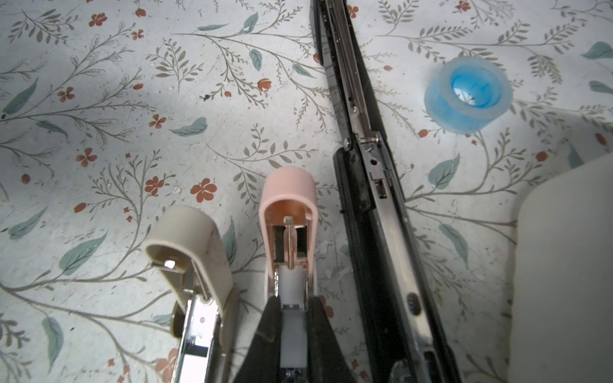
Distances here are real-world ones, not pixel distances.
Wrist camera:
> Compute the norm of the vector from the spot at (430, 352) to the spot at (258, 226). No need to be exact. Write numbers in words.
four inches
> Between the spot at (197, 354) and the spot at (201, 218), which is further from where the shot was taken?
the spot at (197, 354)
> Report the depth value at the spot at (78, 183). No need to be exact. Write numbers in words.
six inches
